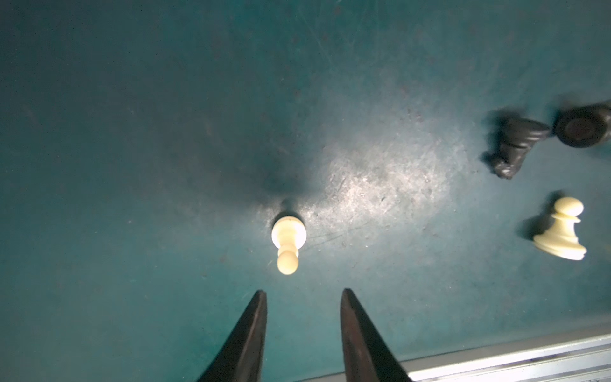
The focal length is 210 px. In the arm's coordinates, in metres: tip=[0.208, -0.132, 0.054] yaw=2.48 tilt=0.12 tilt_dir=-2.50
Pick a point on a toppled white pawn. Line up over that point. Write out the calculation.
Toppled white pawn: pixel (288, 244)
Spot straight below the gripper: (300, 242)
Error right in the picture ≈ -0.007 m
Error up in the picture ≈ 0.011 m
Picture right, in the arm's axes = (cos(yaw), sin(yaw)) = (cos(2.48), sin(2.48)) = (-0.789, 0.614)
Picture up, in the arm's axes = (-sin(yaw), cos(yaw)) = (-0.614, -0.789)
Move = error right * picture right + error up * picture up = -0.007 * (-0.789, 0.614) + 0.011 * (-0.614, -0.789) = (-0.001, -0.013) m
Goal = tip + move = (0.208, -0.132) + (-0.001, -0.013) = (0.207, -0.145) m
Length of the move = sqrt((-0.001)^2 + (-0.013)^2) = 0.013 m
Lined up already (within 0.02 m)? 0.013 < 0.02, so yes
